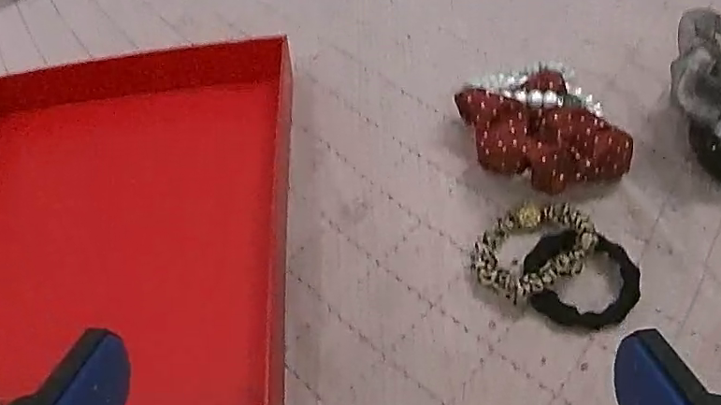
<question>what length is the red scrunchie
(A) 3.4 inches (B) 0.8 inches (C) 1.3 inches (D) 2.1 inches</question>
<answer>(A)</answer>
